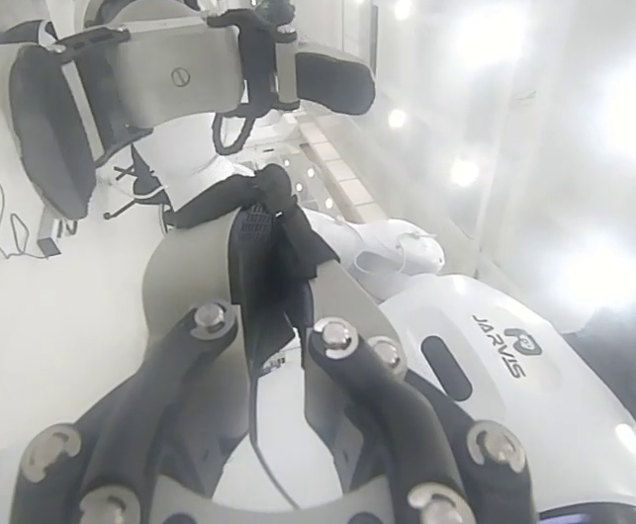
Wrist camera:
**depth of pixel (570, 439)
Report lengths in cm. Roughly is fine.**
41

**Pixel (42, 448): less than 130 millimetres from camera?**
yes

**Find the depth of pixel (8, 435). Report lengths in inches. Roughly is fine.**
64

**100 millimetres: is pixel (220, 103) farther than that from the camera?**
yes

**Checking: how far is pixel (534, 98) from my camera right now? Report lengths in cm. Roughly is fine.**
432

